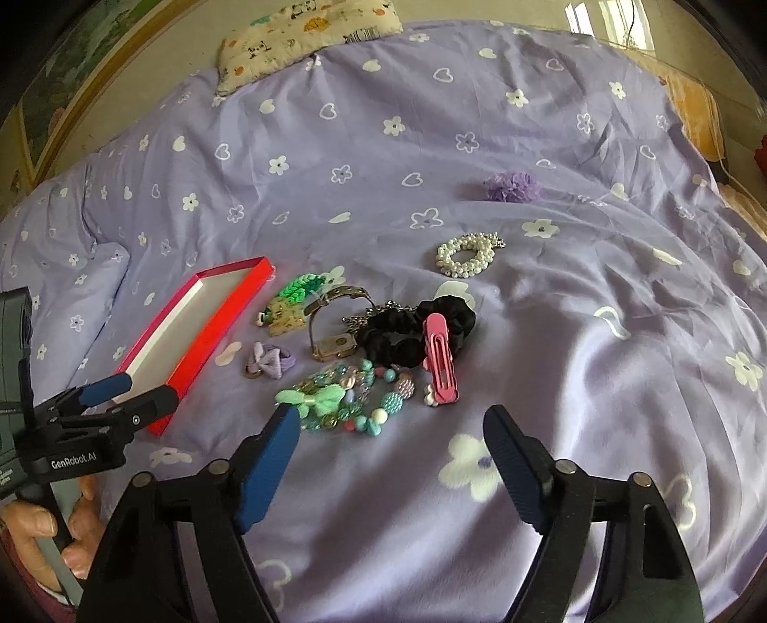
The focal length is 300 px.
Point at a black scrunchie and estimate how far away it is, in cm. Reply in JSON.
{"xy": [408, 353], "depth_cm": 20.5}
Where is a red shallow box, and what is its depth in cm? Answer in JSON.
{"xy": [185, 334], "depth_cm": 36.7}
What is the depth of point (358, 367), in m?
0.227
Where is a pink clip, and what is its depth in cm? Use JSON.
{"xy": [437, 362], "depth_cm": 18.4}
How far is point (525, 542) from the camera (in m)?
0.096
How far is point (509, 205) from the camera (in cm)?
33.4
